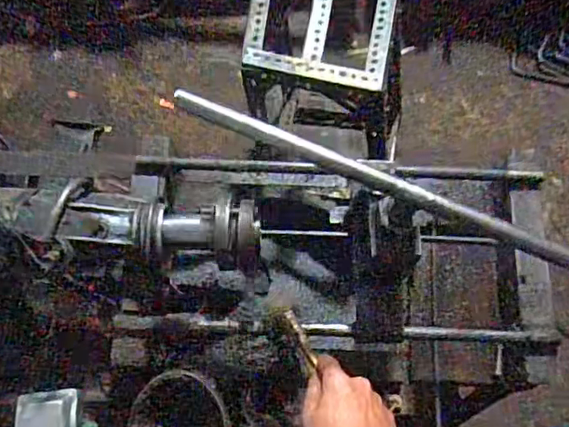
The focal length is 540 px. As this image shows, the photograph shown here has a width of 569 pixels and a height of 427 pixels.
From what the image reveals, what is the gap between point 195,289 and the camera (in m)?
0.651

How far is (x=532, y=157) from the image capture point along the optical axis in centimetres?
160.2

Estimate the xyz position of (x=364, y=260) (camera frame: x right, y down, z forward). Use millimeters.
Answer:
(107, 64, 726)

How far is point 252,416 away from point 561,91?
1361 millimetres

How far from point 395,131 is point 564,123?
0.548m

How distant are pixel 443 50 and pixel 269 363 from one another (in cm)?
118.3

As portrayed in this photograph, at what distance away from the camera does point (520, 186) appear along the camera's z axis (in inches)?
27.42

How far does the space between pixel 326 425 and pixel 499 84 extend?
1.342m

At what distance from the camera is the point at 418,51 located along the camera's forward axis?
4.998 ft

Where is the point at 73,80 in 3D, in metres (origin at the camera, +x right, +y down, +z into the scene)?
(-0.585, -0.367, 1.518)

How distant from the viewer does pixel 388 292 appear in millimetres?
712

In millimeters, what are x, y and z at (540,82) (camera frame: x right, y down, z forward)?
(727, -372, 1546)

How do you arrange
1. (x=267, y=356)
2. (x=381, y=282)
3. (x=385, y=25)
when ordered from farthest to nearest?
(x=385, y=25) > (x=381, y=282) > (x=267, y=356)

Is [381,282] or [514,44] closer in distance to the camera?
[381,282]

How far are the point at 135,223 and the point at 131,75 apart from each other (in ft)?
3.488

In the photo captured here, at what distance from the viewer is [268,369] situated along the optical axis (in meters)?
0.637

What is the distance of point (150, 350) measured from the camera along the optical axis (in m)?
0.652

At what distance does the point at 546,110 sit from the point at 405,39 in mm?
463

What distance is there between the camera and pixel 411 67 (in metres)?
1.532

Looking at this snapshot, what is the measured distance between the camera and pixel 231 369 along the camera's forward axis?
0.637 m

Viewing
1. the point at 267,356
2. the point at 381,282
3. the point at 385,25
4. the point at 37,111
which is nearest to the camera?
the point at 267,356

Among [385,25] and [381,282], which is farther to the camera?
[385,25]

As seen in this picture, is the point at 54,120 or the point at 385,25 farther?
the point at 54,120
